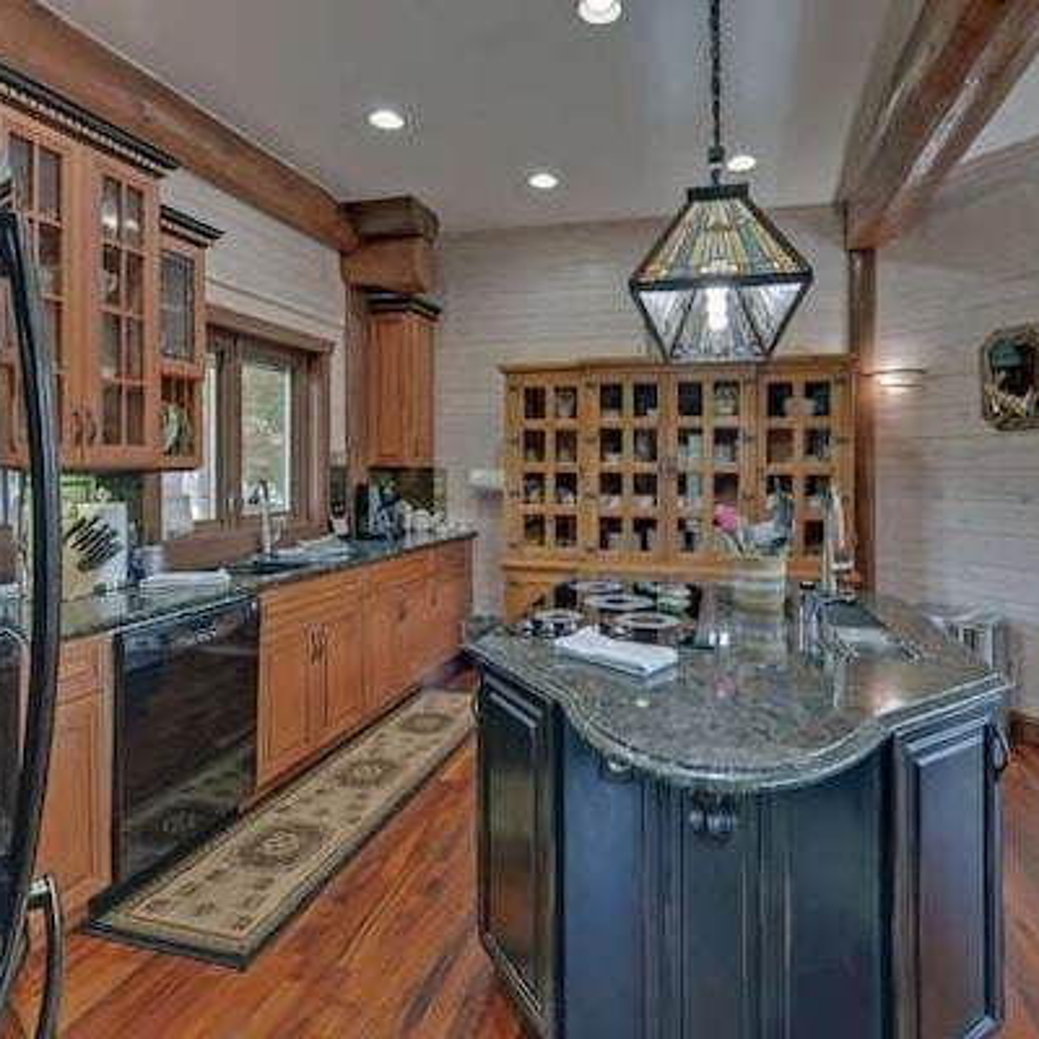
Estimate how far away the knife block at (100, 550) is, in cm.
300.8
